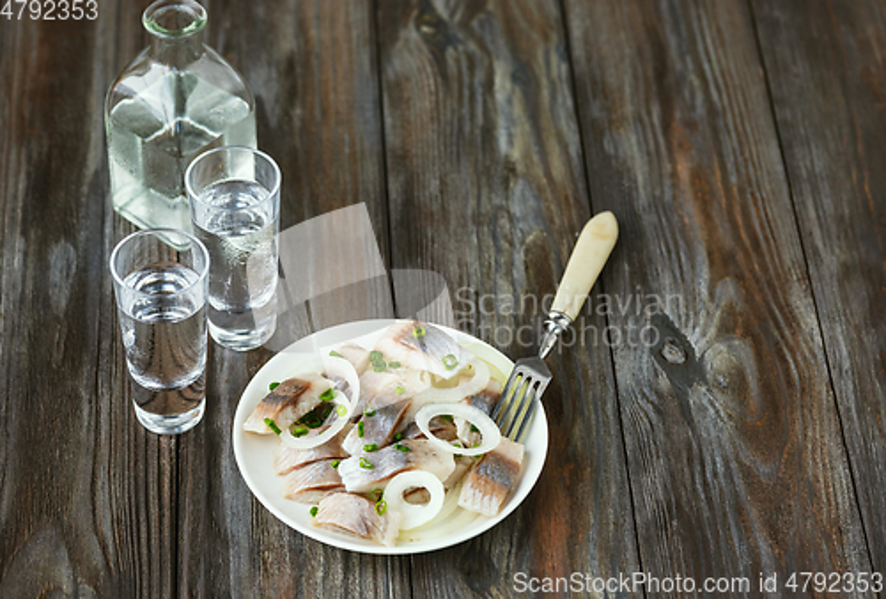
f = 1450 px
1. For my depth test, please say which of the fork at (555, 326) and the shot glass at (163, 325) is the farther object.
fork
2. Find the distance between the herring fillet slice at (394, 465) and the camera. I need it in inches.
31.3
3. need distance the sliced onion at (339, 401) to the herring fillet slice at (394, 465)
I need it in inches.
2.3
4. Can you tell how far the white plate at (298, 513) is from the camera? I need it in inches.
31.2
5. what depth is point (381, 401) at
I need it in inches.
32.6
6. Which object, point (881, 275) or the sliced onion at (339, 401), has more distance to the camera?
point (881, 275)
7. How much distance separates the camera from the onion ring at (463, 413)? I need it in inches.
32.5
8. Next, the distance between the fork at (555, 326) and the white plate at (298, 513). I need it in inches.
8.3
